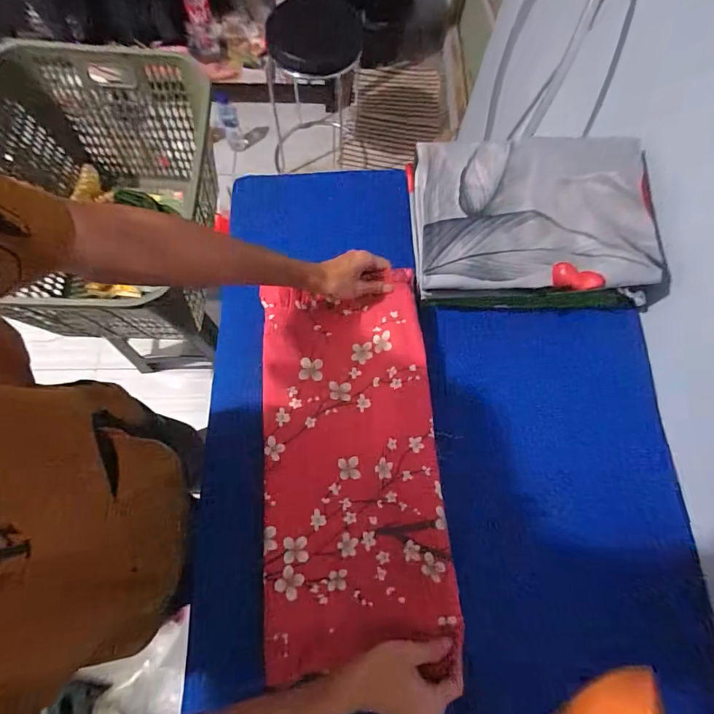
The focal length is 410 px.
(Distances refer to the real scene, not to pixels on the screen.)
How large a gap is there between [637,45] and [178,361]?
1.557 meters

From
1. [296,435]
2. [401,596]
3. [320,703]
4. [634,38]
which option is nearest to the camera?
[320,703]

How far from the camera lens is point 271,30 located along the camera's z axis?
114.9 cm

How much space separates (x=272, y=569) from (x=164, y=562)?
13.2 centimetres

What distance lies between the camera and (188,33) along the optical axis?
1.602 meters

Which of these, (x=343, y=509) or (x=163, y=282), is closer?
(x=163, y=282)

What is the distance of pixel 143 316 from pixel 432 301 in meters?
0.549

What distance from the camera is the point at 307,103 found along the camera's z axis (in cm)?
169.4

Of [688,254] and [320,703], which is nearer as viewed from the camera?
[320,703]

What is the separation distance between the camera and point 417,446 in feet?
1.763

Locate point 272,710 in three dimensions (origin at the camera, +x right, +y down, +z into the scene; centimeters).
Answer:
(-7.6, 31.8, 36.9)

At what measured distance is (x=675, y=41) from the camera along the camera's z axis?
3.286ft

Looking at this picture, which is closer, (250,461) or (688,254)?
(250,461)

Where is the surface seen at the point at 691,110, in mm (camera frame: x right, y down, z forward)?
(937, -691, 1149)

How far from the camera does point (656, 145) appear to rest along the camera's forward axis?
124.9cm

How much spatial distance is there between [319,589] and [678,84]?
4.862 ft

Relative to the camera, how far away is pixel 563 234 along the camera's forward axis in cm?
59.3

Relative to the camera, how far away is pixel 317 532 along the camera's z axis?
1.742 ft

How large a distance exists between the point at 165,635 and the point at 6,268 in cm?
106.7

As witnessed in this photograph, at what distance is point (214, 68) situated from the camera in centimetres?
161.8

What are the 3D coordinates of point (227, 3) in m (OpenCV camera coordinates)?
(-0.500, -1.369, 1.588)

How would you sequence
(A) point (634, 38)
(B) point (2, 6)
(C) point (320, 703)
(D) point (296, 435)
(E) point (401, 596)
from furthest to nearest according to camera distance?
(B) point (2, 6) → (A) point (634, 38) → (D) point (296, 435) → (E) point (401, 596) → (C) point (320, 703)

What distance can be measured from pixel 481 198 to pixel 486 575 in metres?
0.570
